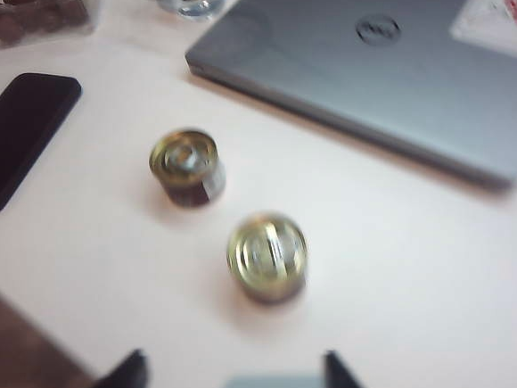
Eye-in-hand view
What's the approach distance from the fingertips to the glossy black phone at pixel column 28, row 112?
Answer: Approx. 33.6 centimeters.
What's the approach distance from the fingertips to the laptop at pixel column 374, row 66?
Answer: Approx. 33.1 centimeters.
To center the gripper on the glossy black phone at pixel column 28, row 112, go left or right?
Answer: Left.
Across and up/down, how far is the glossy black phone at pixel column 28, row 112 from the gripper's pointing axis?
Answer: Left: 24.8 centimeters, down: 5.3 centimeters.
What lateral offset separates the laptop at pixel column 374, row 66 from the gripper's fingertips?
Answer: Right: 9.6 centimeters.
